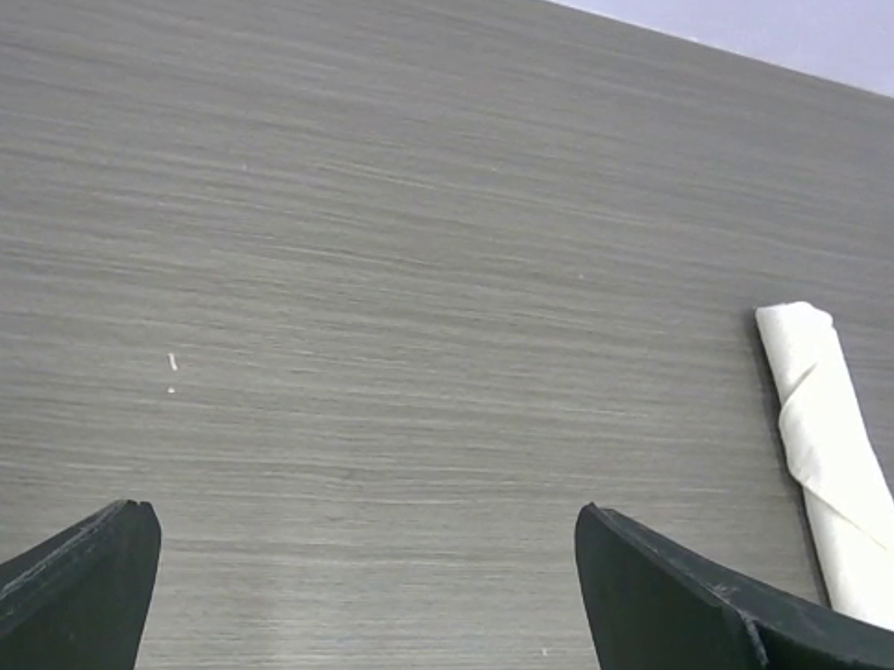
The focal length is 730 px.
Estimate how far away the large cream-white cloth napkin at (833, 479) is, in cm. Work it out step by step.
Real size ≈ 5.2 cm
Opposite edges: (803, 490), (877, 465)
Size in pixels = √((877 - 803)² + (490 - 465)²) = 78 px
Depth = focal length · real size / size in pixels = 730 · 5.2 / 78 = 48.7 cm
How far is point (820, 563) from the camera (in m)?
0.504
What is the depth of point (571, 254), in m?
0.528
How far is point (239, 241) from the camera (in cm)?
45.3
